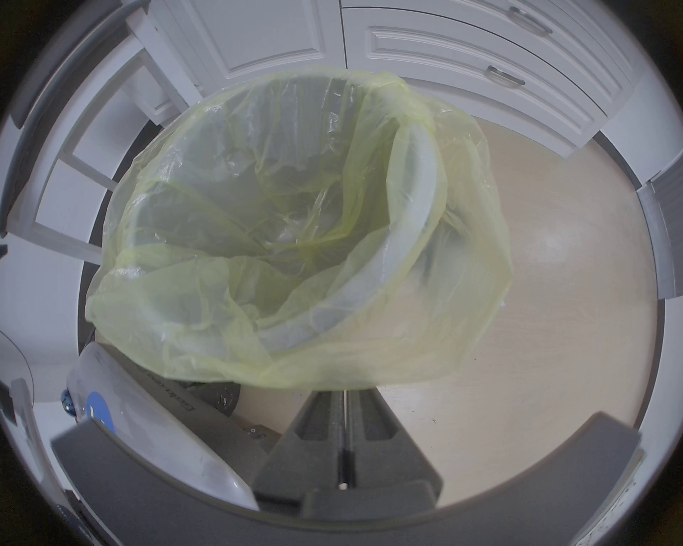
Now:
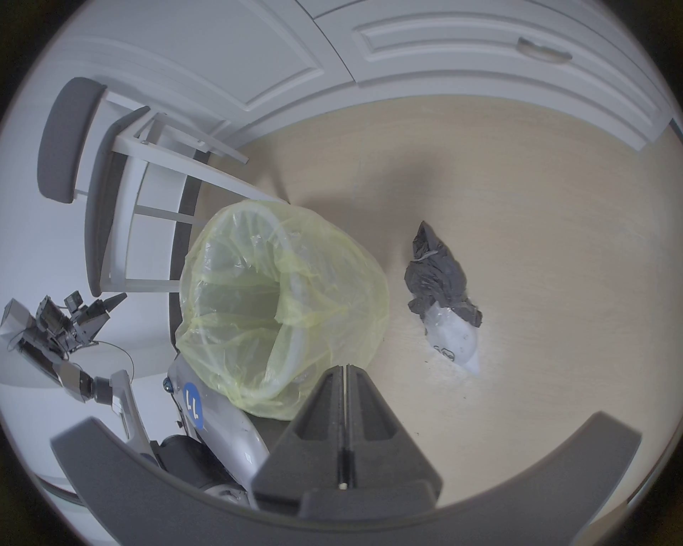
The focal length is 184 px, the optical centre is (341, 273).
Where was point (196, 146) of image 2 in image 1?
[151, 114]
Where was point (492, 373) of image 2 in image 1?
[495, 325]
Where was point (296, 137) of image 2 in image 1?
hidden
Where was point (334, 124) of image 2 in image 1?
hidden
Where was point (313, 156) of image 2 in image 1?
hidden
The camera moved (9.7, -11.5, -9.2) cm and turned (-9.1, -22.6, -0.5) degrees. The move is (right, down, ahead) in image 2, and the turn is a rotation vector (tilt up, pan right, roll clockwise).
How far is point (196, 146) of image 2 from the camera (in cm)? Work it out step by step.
Same point in image 1: (151, 114)
Lens distortion: too large to triangulate
Depth ≈ 59.9 cm
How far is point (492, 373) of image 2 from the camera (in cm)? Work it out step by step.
Same point in image 1: (495, 325)
Lens distortion: too large to triangulate
Depth ≈ 24.6 cm
